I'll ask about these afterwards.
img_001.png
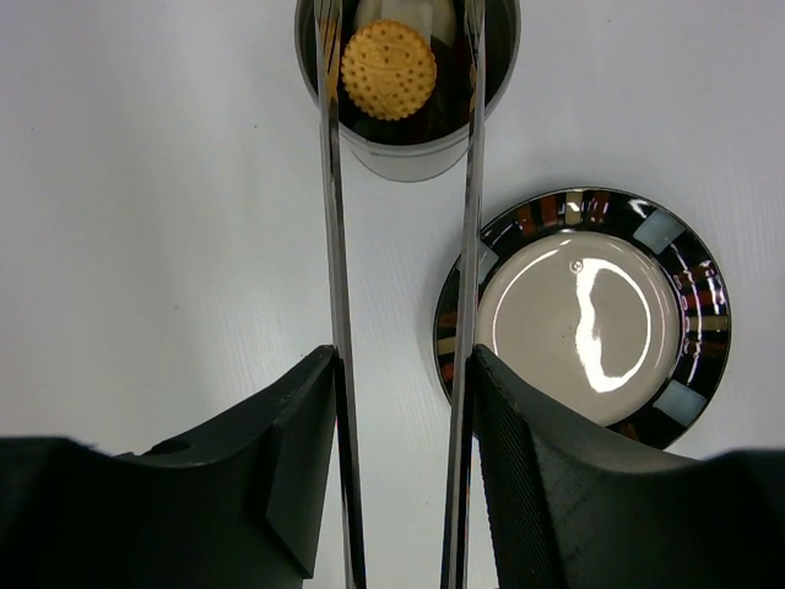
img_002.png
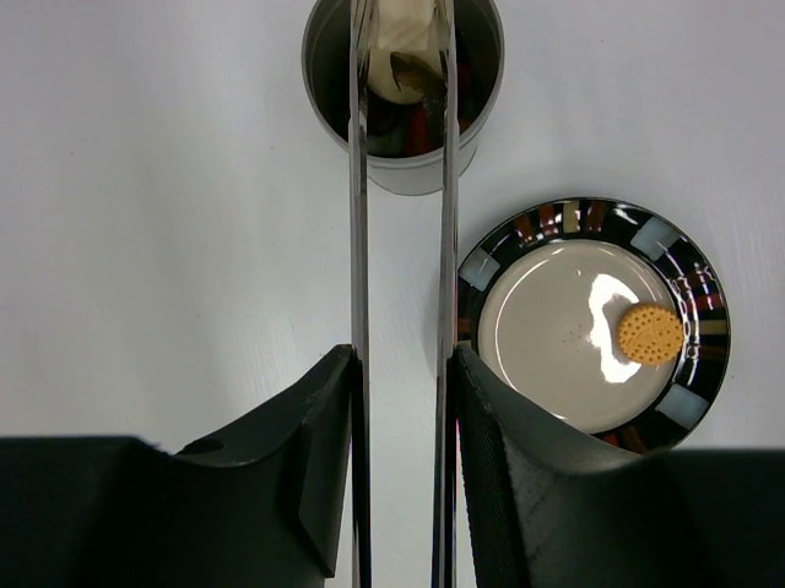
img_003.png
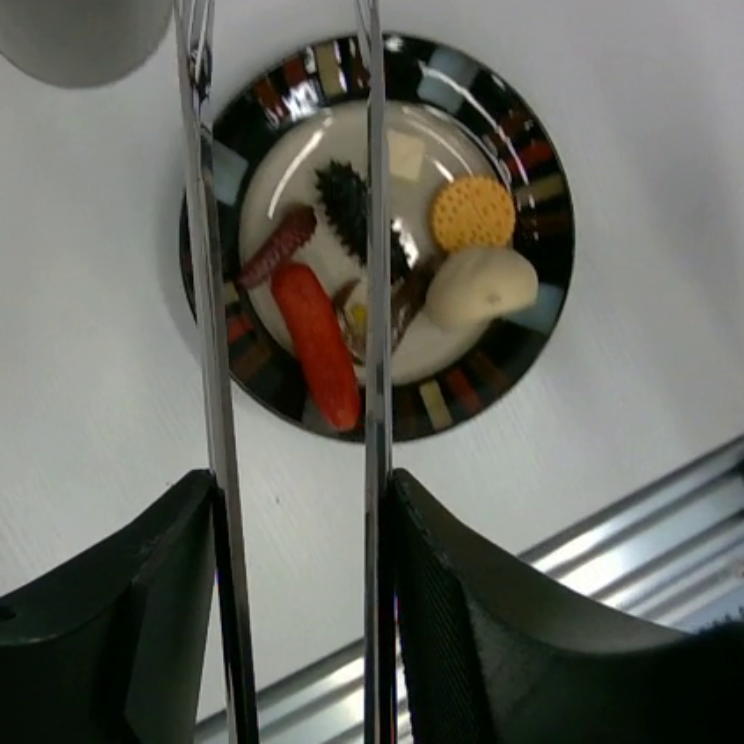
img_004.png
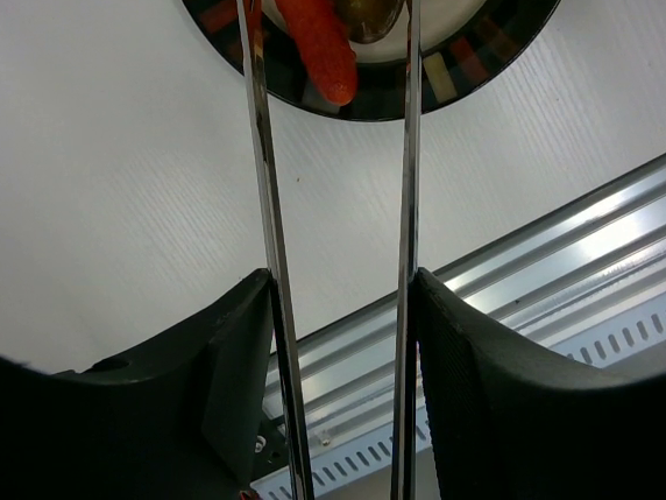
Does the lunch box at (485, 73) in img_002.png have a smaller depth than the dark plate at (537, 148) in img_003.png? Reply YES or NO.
YES
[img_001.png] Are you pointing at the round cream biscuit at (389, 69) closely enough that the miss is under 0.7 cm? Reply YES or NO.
NO
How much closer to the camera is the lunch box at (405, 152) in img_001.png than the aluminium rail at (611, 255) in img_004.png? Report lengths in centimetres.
9.0 cm
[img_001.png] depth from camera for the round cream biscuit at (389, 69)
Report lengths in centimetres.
24.1 cm
